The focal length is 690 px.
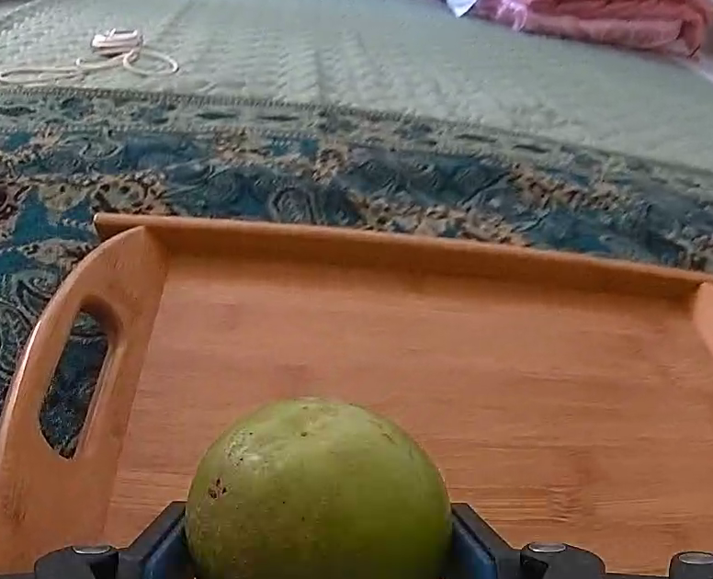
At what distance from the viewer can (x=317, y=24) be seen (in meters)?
0.982

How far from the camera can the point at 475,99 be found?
725 mm

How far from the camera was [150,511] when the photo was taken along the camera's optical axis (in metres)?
0.214

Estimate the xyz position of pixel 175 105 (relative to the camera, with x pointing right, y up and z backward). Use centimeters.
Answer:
(-15.4, 16.1, -56.6)

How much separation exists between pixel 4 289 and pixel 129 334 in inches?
3.31

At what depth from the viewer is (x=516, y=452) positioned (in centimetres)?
26.2

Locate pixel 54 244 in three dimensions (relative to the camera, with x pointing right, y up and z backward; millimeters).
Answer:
(-164, 27, -349)

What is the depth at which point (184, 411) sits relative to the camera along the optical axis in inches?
10.05

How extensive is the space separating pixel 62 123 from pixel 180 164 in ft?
0.453

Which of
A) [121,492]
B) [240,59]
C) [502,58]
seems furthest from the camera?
[502,58]

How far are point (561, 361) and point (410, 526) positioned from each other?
216 millimetres

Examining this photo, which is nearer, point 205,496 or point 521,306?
point 205,496

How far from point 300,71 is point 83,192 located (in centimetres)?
37.0

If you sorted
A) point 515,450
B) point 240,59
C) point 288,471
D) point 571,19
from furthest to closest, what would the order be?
point 571,19 → point 240,59 → point 515,450 → point 288,471

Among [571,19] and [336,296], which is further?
[571,19]

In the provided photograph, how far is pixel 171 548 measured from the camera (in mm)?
115

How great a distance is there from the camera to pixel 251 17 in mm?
981

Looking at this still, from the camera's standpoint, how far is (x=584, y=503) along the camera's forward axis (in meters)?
0.243

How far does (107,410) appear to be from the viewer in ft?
0.785

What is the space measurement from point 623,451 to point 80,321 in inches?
9.78

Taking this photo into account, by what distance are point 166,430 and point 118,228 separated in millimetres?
134

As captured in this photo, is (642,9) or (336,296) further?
(642,9)

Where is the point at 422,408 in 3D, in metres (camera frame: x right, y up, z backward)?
(0.027, -0.048, -0.275)
